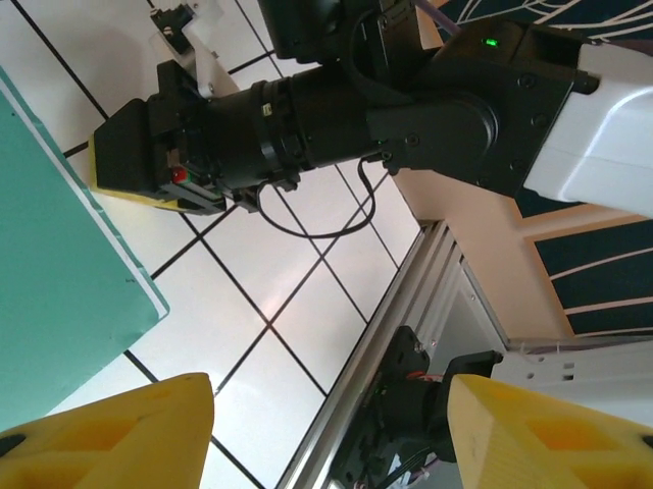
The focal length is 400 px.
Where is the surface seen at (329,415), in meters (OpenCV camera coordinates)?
(0.004, 0.163, 0.389)

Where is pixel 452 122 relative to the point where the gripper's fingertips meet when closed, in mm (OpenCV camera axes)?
(55, -89, 83)

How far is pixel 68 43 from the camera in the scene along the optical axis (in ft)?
0.926

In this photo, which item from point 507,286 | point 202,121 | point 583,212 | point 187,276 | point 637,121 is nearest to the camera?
point 637,121

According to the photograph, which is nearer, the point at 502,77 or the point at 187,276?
the point at 502,77

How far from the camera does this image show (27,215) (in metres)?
0.244

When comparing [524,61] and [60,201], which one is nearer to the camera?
[524,61]

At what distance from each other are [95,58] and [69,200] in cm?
11.2

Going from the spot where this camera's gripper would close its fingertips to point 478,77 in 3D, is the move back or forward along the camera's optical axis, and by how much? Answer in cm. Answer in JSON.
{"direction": "forward", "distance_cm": 7.5}

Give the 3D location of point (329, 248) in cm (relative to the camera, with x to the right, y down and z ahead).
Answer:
(0.5, 0.1, 43.9)

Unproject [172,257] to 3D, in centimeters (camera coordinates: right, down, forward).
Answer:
(-11.6, 0.8, 30.9)

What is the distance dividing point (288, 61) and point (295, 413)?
0.367 m

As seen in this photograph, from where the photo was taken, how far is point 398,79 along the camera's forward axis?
196 mm

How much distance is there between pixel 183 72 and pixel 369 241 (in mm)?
314

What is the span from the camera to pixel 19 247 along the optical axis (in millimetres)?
239

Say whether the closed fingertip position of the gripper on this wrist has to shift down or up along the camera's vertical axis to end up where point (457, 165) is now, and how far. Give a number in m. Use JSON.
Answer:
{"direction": "up", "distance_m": 0.073}

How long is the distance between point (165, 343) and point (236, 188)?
0.128m

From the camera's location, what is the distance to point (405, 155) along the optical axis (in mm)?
203

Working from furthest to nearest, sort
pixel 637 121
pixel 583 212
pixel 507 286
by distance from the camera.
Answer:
pixel 507 286, pixel 583 212, pixel 637 121

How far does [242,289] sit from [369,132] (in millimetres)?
201

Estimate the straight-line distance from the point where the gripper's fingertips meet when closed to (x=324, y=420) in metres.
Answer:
0.320

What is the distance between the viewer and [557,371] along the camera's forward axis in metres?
0.301

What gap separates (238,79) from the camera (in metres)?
0.390

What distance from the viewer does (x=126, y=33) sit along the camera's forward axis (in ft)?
1.031

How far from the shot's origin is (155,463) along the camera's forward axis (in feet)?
0.211

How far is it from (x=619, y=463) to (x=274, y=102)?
0.690 ft
